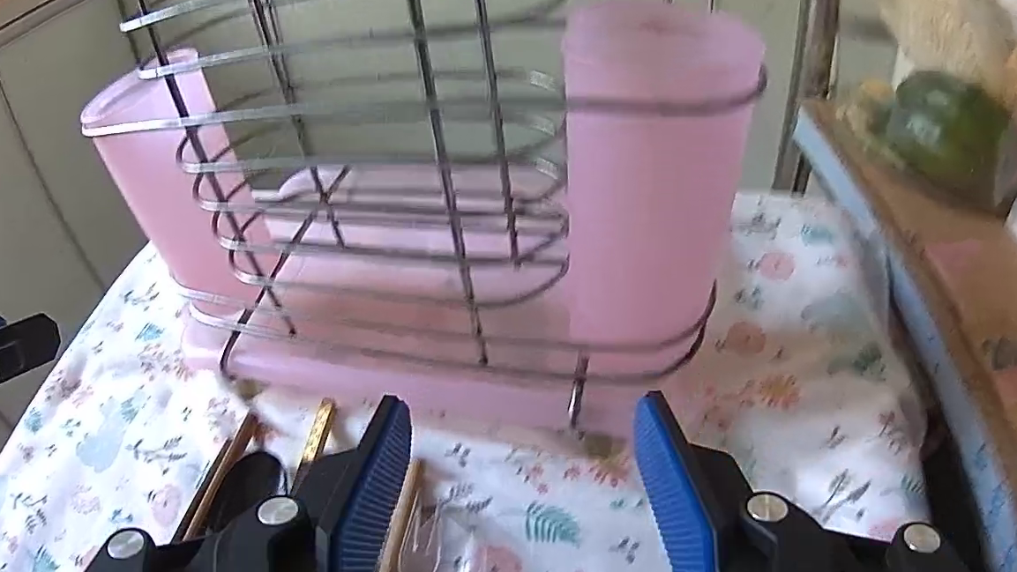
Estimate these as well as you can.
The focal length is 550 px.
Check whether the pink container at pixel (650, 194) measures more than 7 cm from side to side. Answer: No
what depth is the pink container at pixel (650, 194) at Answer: About 15.3 cm.
